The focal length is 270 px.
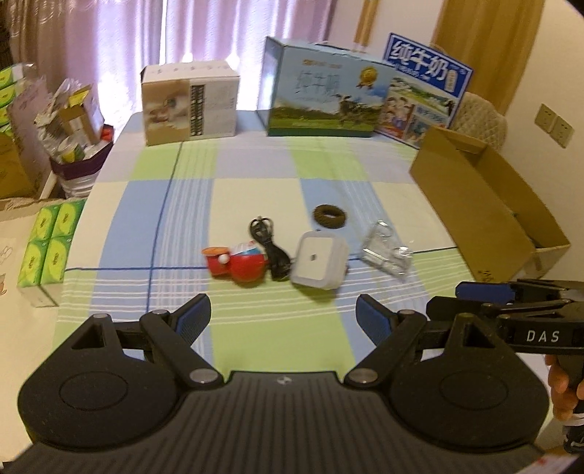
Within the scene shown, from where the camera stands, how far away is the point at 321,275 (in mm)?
287

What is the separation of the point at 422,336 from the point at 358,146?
579 millimetres

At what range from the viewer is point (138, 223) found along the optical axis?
1.132ft

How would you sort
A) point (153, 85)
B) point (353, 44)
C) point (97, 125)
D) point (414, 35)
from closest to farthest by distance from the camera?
point (153, 85) < point (414, 35) < point (97, 125) < point (353, 44)

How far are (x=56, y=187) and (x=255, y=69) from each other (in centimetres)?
113.8

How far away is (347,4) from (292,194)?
1128 millimetres

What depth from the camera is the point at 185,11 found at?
3.063ft

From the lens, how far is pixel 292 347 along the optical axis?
0.271m

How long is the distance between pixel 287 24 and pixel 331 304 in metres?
1.388

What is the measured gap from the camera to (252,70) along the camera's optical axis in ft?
4.166

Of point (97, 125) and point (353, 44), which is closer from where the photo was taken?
point (97, 125)

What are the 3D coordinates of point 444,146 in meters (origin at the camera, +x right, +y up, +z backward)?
(0.305, 0.164, -0.436)

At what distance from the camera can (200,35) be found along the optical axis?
105.6 centimetres

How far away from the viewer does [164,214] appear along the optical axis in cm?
36.5

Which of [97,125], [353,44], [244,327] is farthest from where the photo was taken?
[353,44]

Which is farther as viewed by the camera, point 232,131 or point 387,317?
point 232,131

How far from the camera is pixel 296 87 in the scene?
48.0 centimetres

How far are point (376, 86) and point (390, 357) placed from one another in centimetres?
60.9

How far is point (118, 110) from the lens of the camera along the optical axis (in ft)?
3.922

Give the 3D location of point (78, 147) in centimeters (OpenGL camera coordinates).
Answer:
(-73.0, 30.0, -72.9)

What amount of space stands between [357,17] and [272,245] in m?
1.104

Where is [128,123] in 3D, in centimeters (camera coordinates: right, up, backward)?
(-35.8, 25.0, -51.6)

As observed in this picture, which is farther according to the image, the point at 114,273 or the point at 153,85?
the point at 153,85
